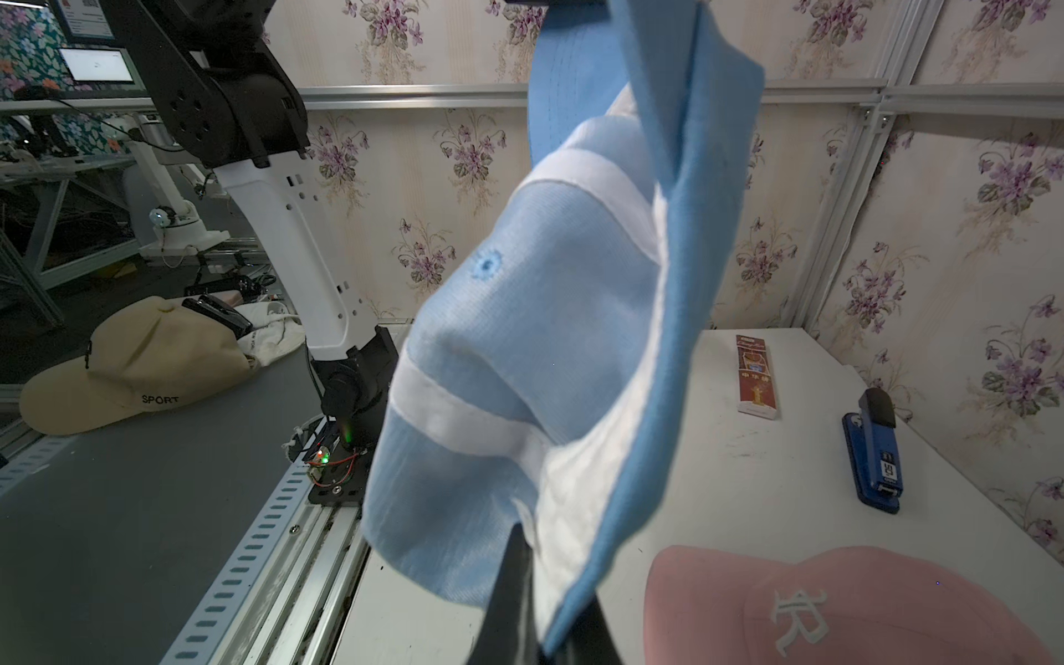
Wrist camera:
After the wrist spins the camera 180 degrees about its viewing axis, where does the pink cap at (866, 605) appear, left or right?
Options: right | left
left
Towing the blue stapler and the pink cap at (866, 605) away from the lens together, is the pink cap at (866, 605) the trailing one?
Options: no | yes
yes
If the hand sits mid-frame, which side of it, left or right, has more room to spare because of the blue stapler?
Options: right | left
left
A card covers exactly one half of the image, right or left. Which half must it be if the red packet at (755, 372) is hidden?
Options: right | left
right
Trimming one side off the image so that the red packet at (755, 372) stays in, which side goes, the right or left?
Options: left | right
left
